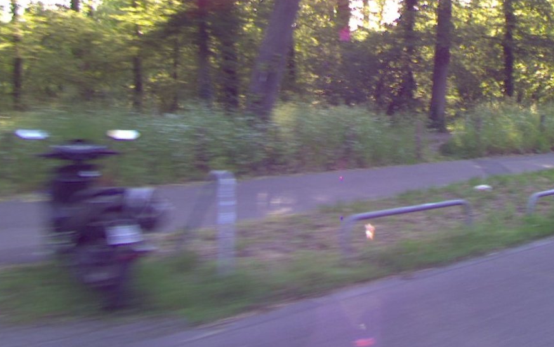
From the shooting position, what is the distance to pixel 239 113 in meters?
11.0

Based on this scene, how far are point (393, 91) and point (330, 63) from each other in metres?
2.37

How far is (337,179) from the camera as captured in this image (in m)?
10.5

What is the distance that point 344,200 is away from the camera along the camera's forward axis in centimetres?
851

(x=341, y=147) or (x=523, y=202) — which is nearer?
(x=523, y=202)

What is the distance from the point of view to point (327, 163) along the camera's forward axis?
1193cm

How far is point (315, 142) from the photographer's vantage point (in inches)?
474

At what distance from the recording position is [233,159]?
10703 millimetres

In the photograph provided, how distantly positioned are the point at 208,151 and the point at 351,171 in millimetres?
2593

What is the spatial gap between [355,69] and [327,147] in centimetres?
848

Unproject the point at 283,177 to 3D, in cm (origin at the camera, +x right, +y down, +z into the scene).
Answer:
(12, 6, 1053)

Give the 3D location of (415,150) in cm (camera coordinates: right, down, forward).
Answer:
(301, -46, 1340)

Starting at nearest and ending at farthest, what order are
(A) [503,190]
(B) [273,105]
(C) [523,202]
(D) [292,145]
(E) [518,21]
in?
(C) [523,202]
(A) [503,190]
(D) [292,145]
(B) [273,105]
(E) [518,21]

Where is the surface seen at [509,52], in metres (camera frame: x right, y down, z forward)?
(9.52, -4.70, 24.71)

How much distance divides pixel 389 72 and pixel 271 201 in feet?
47.3

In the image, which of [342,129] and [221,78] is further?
[221,78]

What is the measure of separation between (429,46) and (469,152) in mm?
9708

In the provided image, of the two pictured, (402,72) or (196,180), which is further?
(402,72)

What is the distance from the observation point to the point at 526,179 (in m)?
10.5

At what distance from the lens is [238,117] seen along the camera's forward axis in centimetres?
1117

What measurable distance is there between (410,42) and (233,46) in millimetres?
6001

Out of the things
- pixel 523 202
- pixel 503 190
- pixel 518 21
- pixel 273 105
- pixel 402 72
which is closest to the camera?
pixel 523 202

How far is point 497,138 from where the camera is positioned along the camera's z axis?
49.3ft
